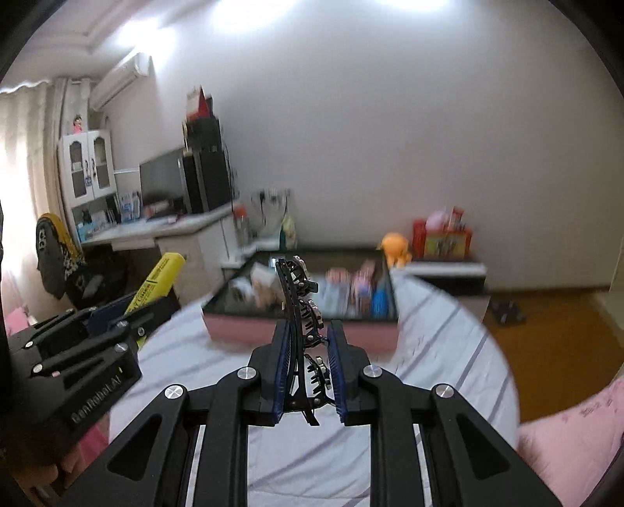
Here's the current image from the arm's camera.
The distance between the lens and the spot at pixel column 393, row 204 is 4 ft.
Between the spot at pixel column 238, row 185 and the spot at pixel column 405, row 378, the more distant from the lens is the spot at pixel column 238, row 185.
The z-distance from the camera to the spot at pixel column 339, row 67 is 3 ft.
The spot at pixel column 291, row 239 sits 5 ft from the camera.
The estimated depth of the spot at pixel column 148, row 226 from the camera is 4 ft.
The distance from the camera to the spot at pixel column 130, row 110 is 4 ft.
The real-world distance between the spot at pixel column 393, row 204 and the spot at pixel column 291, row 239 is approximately 2 ft.
